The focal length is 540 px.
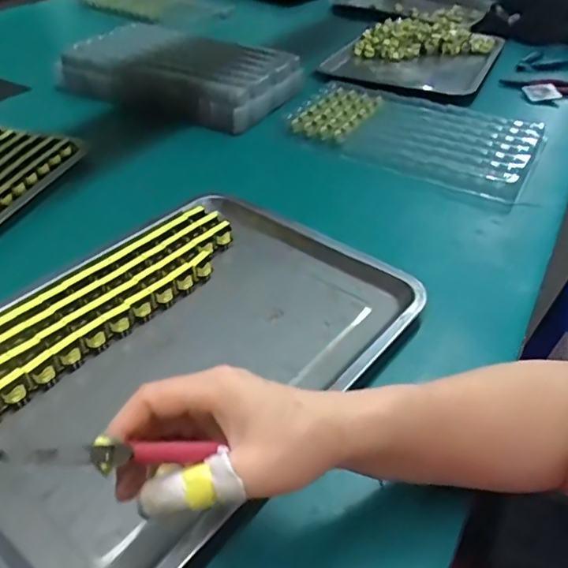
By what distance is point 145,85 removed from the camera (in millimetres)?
816

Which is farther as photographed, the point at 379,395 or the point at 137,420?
the point at 379,395

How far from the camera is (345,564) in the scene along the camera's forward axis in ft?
1.050

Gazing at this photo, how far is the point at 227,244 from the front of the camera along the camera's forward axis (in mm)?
566

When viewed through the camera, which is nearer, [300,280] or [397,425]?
[397,425]

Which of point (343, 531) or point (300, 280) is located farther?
point (300, 280)

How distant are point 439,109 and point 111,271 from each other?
560 mm

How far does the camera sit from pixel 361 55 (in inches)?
43.08

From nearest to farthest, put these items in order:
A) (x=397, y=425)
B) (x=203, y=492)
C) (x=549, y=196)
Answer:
(x=203, y=492)
(x=397, y=425)
(x=549, y=196)

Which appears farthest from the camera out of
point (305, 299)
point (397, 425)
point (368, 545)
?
point (305, 299)

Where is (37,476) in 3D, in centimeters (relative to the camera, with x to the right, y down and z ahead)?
(-16.7, 13.0, 36.5)

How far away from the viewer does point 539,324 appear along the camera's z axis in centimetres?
114.8

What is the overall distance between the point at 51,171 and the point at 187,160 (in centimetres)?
19.9

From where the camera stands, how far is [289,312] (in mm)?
491

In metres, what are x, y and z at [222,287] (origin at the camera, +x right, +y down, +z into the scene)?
(-0.060, 0.003, 0.524)

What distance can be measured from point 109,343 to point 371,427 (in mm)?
276

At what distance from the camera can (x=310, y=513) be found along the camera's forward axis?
0.337 metres

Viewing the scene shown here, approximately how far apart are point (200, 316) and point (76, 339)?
107 mm

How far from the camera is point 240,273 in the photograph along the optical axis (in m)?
0.543

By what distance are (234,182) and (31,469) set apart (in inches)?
20.86

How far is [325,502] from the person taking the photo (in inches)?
13.39

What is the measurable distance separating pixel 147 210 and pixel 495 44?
30.79 inches

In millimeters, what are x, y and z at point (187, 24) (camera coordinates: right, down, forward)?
(-224, -602, 1246)
